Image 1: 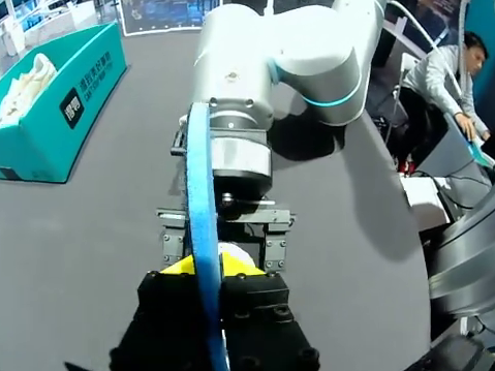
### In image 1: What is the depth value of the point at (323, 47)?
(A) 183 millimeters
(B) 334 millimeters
A

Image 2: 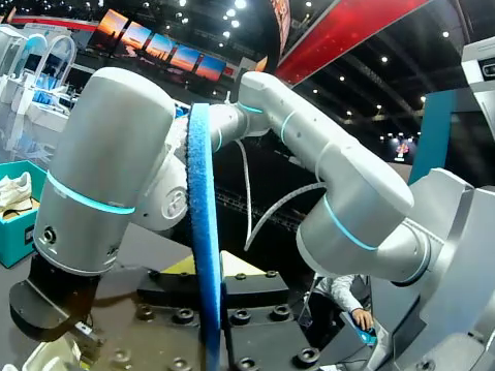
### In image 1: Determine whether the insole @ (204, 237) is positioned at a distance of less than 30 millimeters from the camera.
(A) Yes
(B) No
B

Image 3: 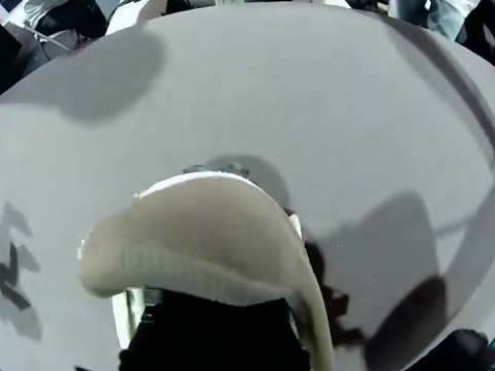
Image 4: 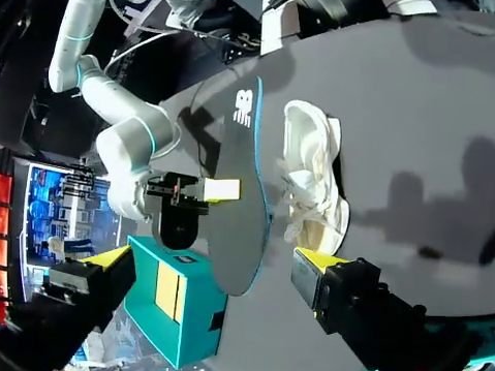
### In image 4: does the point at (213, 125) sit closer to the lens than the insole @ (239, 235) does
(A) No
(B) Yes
A

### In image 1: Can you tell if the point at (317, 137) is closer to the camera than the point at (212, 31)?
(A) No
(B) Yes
A

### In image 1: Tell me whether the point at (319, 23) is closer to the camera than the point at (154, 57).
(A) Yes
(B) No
A

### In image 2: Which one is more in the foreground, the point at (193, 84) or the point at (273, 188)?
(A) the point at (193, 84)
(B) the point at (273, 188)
B

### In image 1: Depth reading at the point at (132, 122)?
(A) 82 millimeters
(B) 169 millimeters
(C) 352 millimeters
C

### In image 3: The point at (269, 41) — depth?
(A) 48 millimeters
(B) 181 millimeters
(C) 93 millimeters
B

